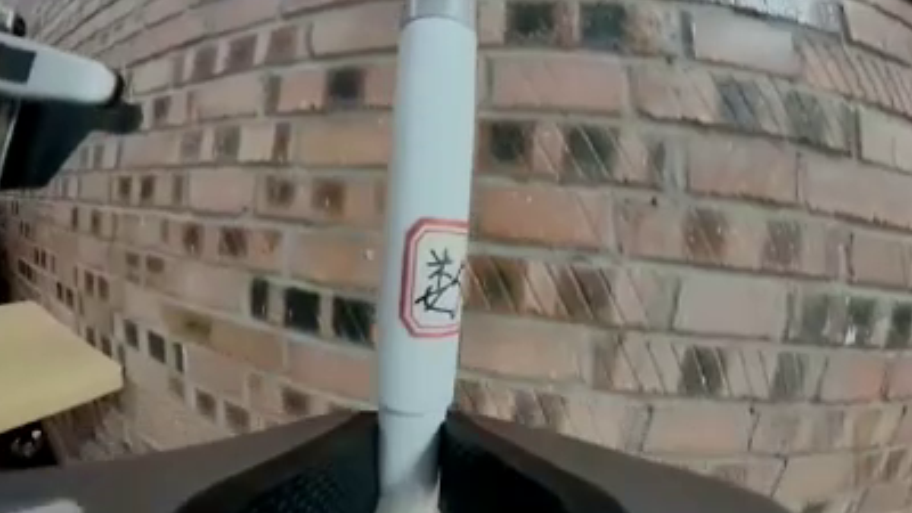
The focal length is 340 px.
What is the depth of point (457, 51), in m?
0.089
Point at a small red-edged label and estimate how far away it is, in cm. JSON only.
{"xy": [434, 279], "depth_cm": 9.3}
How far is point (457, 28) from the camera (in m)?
0.088
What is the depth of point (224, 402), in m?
0.409
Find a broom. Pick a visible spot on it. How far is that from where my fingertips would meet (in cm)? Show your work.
Where the fingertips would meet: at (390, 408), depth ≈ 10.7 cm
Broom: at (429, 160), depth ≈ 9.0 cm
Ahead = object depth − fingertip depth = 9.0 − 10.7 = -1.7 cm
Right of the fingertips ≈ 1.2 cm
Down from the fingertips ≈ -7.6 cm
Distance = √(ahead² + right² + down²) = √((-1.7)² + 1.2² + (-7.6)²) = 7.9 cm
